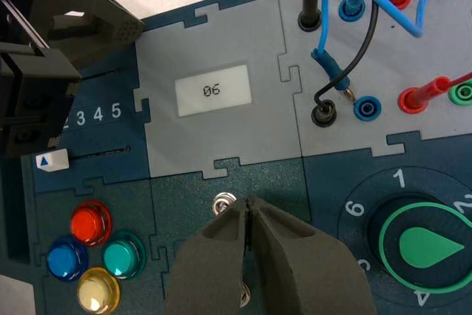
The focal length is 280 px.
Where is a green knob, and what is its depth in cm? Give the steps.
Position in the image: (429, 246)
Endpoints: (424, 292), (459, 212)
Apparent size = √((459 - 424)² + (292 - 212)²) = 87 px
Real size ≈ 3.9 cm
Distance = focal length · real size / apparent size = 280 · 3.9 / 87 = 12.6 cm
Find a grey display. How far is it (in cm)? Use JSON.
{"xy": [213, 89], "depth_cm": 17.6}
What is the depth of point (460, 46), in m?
0.142
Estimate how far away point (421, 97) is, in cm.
13.2
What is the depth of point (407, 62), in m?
0.148
